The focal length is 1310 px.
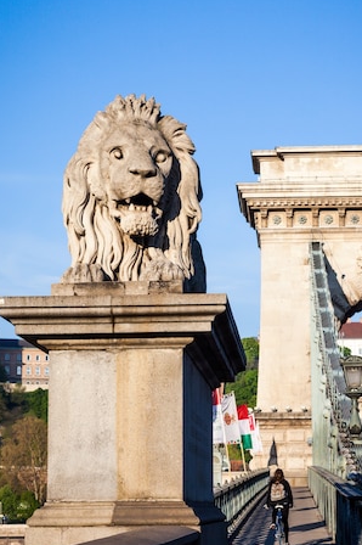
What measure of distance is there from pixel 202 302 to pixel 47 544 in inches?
57.1

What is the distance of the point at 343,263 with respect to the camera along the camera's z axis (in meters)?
50.7

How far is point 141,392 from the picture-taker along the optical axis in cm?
680

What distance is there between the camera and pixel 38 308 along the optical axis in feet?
22.3

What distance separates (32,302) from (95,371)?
0.49m

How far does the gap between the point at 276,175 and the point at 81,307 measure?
4528 centimetres

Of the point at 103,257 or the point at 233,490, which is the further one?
the point at 233,490

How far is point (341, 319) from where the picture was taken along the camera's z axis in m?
51.3

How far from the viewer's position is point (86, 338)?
22.6 feet

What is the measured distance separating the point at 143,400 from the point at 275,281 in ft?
145

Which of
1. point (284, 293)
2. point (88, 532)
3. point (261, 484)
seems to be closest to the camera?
point (88, 532)

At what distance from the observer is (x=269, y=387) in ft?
160

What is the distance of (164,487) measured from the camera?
673 centimetres

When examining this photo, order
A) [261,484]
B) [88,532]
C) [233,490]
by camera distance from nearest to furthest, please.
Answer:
[88,532]
[233,490]
[261,484]

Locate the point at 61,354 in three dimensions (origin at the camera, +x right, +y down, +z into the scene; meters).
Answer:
(-0.63, 0.43, 6.93)

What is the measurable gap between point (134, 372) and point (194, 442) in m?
0.85

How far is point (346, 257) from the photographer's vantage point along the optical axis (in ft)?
167

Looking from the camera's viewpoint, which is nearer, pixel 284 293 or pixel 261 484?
pixel 261 484

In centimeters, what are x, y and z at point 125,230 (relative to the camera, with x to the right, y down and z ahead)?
(-31, -23, 726)

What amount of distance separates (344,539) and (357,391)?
11.6 m

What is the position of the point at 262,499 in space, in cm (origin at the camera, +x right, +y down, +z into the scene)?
(236, 652, 3756)

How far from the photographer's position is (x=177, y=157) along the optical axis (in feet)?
25.4

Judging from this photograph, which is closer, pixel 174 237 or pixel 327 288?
pixel 174 237
